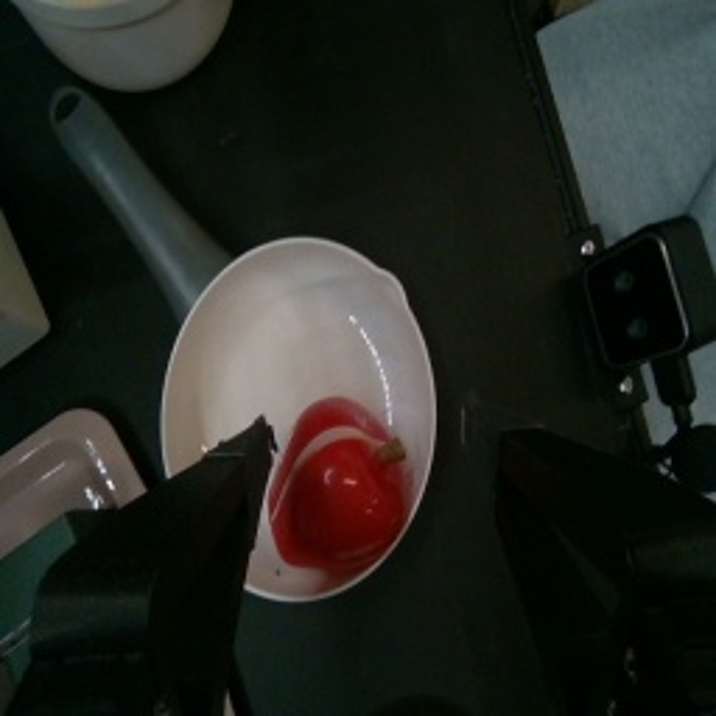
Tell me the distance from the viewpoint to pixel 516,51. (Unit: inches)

~11.1 in

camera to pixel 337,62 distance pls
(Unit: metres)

~0.272 m

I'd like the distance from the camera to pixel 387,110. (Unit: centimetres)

~27.0 cm

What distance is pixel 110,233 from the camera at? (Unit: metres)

~0.247 m

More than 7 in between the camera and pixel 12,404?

Yes

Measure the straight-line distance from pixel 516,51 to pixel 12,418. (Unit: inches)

~13.3 in

